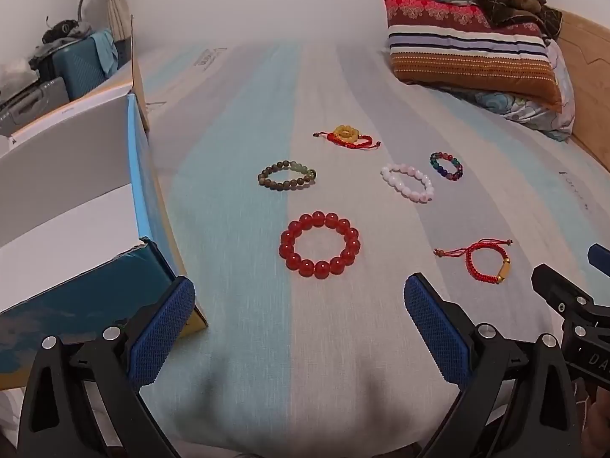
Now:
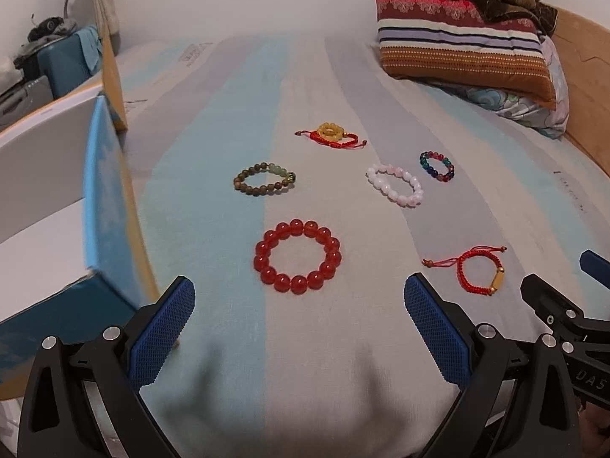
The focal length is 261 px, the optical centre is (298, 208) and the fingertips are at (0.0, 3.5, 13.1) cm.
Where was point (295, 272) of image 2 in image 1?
[318, 258]
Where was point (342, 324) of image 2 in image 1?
[361, 306]
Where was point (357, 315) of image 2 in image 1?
[375, 298]
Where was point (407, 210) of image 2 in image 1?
[419, 205]
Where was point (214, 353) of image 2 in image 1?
[241, 337]
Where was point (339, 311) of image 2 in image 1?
[358, 294]
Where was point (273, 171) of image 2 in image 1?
[295, 168]
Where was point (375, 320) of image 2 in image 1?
[391, 303]
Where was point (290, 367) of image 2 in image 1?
[313, 348]
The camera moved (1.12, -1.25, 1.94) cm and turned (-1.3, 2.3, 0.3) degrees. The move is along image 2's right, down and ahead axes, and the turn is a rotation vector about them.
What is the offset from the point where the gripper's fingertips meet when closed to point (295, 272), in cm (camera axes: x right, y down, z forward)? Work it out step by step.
In image 1: (318, 258)
Lens distortion: small
With the camera's turn undone = (318, 258) rotated by (1.3, -2.3, -0.3) degrees = (308, 252)
Shift in y = 252 - 272 = -20 px
Pixels from centre = 252 - 208 = 44 px
Depth = (focal length * move down - pixels from centre * move ahead) / shift = (261 * (-1.25) - 44 * 1.94) / (-20) = (-326.25 - 85.36) / (-20) = -411.61 / (-20) = 20.6 cm
Right of the camera ~ -0.3 cm
Down from the camera ~ 5.2 cm
From the fingertips = (right, down, depth) - fingertips = (-0.3, 5.2, 20.6) - (0.0, 3.5, 13.1) = (-0.3, 1.7, 7.5) cm
Would the fingertips close on that exact spot? no
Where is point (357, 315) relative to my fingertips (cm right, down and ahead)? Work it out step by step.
In image 1: (375, 298)
Lens distortion: small
With the camera's turn undone = (375, 298) rotated by (1.3, -2.3, -0.3) degrees = (364, 290)
Shift in y = 290 - 315 = -25 px
Pixels from centre = 290 - 208 = 82 px
Depth = (focal length * move down - pixels from centre * move ahead) / shift = (261 * (-1.25) - 82 * 1.94) / (-25) = (-326.25 - 159.08) / (-25) = -485.33 / (-25) = 19.4 cm
Right of the camera ~ 4.7 cm
Down from the camera ~ 8.6 cm
From the fingertips = (right, down, depth) - fingertips = (4.7, 8.6, 19.4) - (0.0, 3.5, 13.1) = (4.7, 5.1, 6.3) cm
Would the fingertips close on that exact spot? no
